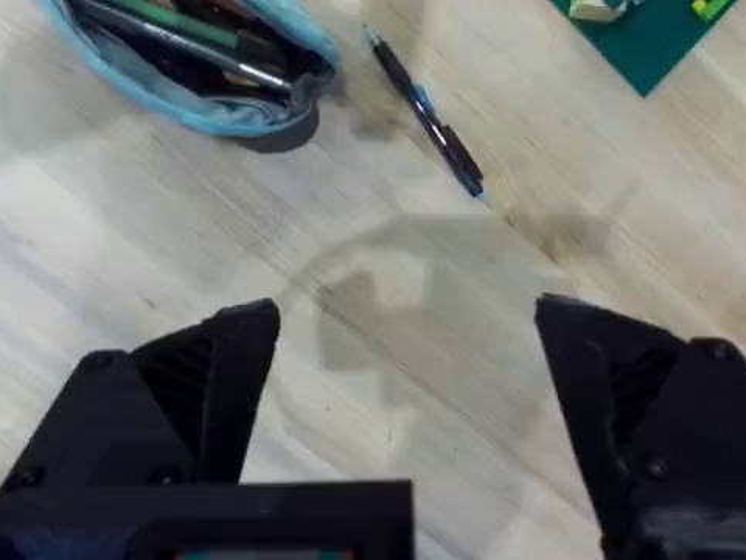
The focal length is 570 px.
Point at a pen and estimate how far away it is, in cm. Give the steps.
Pixel: (428, 114)
Opposite edges: (366, 31), (482, 193)
Span in pixels = √((482 − 366)² + (193 − 31)²) = 199 px
Actual span ≈ 14.1 cm
Distance from the camera = focal length × actual span ÷ span in pixels = 570 × 14.1 ÷ 199 = 40.4 cm
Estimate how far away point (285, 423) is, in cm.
42.8
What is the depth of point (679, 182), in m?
0.427
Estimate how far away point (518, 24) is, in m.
0.410
